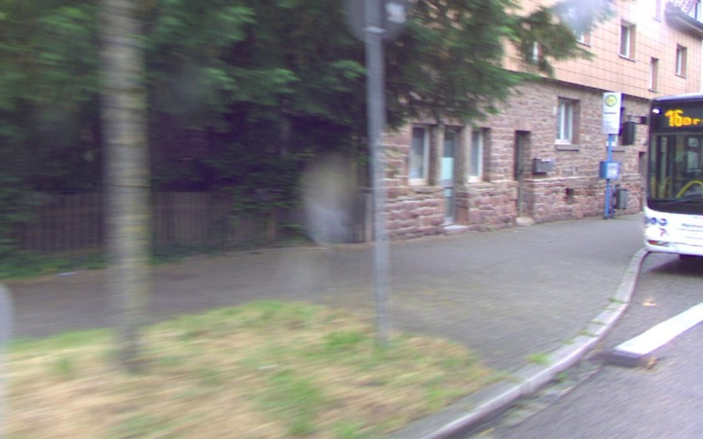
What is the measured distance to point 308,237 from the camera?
10.4m

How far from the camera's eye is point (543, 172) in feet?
57.4

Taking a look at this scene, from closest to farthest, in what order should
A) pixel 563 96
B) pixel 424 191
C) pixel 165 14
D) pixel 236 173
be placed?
pixel 165 14 → pixel 236 173 → pixel 424 191 → pixel 563 96

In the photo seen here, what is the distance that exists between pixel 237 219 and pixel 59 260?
279 centimetres

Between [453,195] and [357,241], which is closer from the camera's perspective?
[357,241]

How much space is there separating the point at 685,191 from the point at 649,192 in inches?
33.9

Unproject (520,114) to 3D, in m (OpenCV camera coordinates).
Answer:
(3.91, -2.40, 16.26)

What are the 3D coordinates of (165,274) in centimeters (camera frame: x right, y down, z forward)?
(-209, 60, 726)

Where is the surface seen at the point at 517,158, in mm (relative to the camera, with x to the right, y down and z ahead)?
(4209, -1542, 17954)

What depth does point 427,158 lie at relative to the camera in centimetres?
1363

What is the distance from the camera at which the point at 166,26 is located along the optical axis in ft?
18.6

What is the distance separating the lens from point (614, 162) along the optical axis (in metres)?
19.9

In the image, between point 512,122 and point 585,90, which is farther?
point 585,90

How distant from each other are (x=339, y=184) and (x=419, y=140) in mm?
2100

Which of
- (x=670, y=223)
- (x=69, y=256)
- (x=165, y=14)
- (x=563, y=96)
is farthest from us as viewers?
(x=563, y=96)

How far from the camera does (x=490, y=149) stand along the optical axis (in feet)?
50.7

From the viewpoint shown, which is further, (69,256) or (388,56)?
(388,56)

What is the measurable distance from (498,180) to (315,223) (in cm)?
635

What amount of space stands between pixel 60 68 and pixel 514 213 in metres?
12.0

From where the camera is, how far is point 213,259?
8.36m

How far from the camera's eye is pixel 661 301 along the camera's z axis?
869cm

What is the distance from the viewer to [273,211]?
9.70 metres

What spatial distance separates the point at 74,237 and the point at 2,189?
40.0 inches
